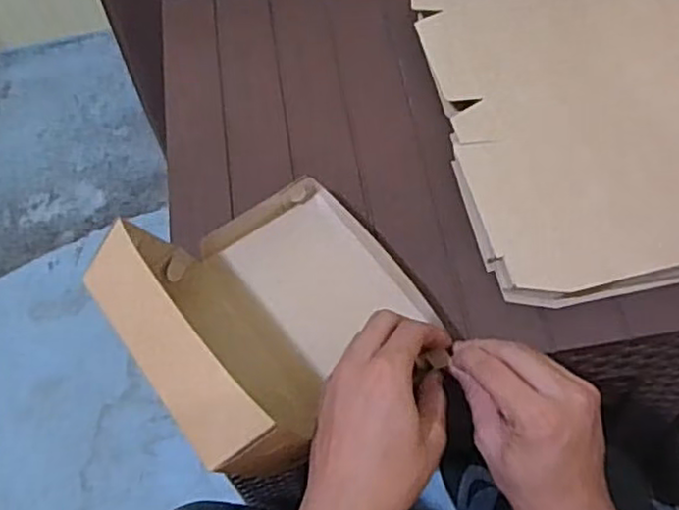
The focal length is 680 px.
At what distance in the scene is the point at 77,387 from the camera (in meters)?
1.121

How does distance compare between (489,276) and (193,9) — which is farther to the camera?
(193,9)

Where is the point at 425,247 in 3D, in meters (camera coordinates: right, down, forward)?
(0.069, -0.006, 0.547)

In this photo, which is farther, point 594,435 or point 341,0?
point 341,0

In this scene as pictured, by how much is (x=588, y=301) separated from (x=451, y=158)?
165 millimetres

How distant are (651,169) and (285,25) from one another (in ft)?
1.200

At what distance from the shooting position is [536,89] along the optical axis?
0.583 metres

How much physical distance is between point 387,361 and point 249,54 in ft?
1.255

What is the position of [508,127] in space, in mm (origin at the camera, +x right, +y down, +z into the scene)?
(141, -106, 566)

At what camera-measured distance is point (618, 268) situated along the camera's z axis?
1.634 ft

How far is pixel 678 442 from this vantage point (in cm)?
82.6

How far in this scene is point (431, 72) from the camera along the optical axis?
617 millimetres

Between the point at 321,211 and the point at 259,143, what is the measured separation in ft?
0.354

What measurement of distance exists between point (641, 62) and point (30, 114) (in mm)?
1257

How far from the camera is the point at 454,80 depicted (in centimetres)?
60.0

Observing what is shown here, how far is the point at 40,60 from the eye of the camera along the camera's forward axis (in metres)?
1.512

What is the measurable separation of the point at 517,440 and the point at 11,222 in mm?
1173

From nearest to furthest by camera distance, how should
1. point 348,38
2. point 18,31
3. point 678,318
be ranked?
point 678,318 < point 348,38 < point 18,31

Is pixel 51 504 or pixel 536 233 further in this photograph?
pixel 51 504

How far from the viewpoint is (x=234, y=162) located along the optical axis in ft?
1.971

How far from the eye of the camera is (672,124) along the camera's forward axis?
21.99 inches

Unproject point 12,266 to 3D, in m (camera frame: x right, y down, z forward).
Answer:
(-0.601, 0.021, 1.247)

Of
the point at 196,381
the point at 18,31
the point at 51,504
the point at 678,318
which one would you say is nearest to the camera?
the point at 196,381
